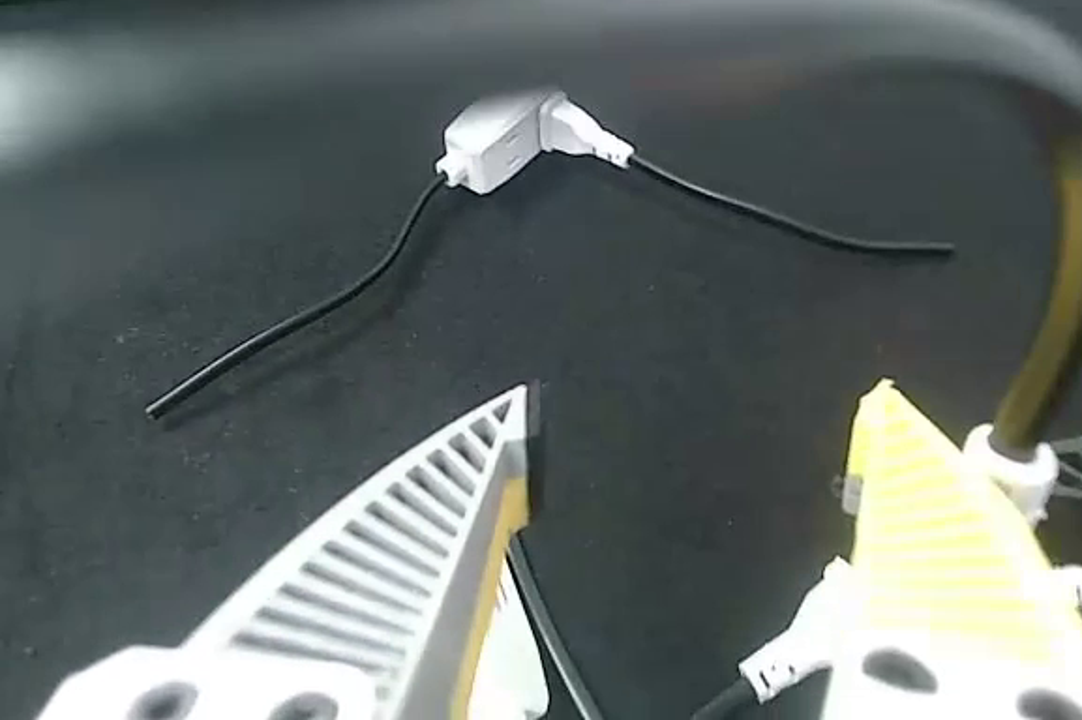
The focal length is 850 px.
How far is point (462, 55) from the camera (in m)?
0.387
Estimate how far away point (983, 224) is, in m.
0.333
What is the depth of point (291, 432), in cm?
26.0
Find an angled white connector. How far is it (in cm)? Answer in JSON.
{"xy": [501, 130], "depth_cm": 32.4}
